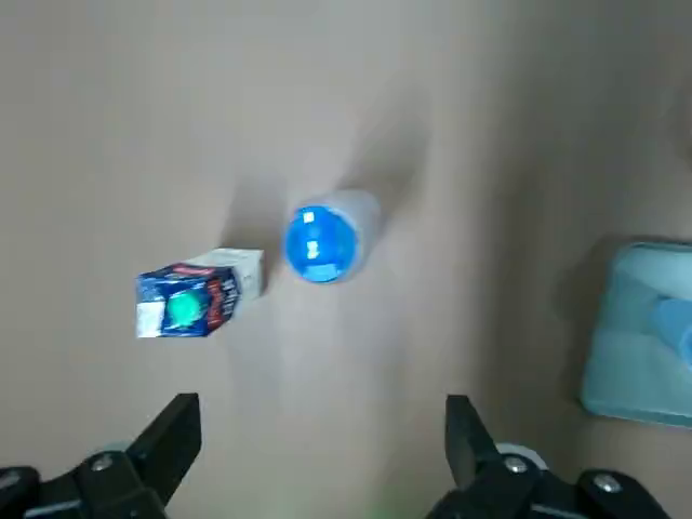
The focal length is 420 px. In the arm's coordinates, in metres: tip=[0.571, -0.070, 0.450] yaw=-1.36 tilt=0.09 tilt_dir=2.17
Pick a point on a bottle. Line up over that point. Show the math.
Bottle: pixel (332, 231)
Spot straight below the gripper: (375, 249)
Error right in the picture ≈ -0.026 m
Error up in the picture ≈ 0.045 m
Picture right, in the arm's axes = (cos(yaw), sin(yaw)) = (cos(-1.36), sin(-1.36)) = (0.209, -0.978)
Picture up, in the arm's axes = (-sin(yaw), cos(yaw)) = (0.978, 0.209)
Move = error right × picture right + error up × picture up = -0.026 × (0.209, -0.978) + 0.045 × (0.978, 0.209) = (0.039, 0.035) m
New position = tip + move = (0.571, -0.070) + (0.039, 0.035) = (0.610, -0.035) m
Length of the move = √(0.039² + 0.035²) = 0.052 m
Lined up to begin with (within 0.02 m)? 0.052 ≥ 0.02, so no
